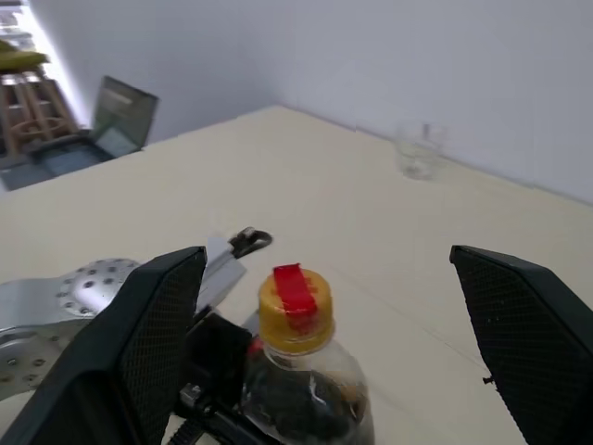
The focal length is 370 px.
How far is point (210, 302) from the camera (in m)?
0.203
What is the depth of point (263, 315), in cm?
13.0
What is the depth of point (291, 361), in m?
0.136
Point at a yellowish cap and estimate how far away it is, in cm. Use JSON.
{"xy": [295, 307], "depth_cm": 12.2}
